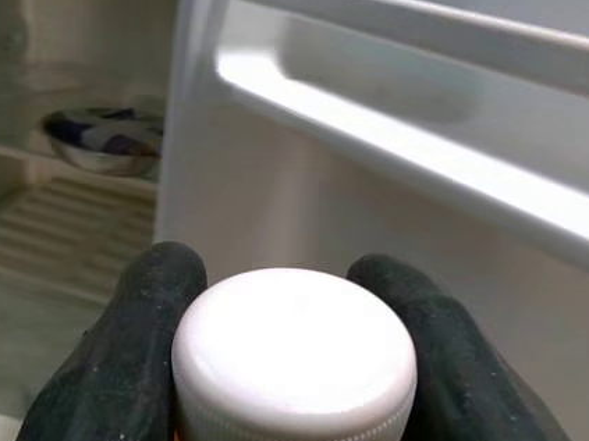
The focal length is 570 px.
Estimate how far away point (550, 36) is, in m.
0.159
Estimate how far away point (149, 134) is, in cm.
58.3
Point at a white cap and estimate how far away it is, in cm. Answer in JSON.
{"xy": [295, 362], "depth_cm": 6.3}
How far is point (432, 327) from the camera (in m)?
0.070
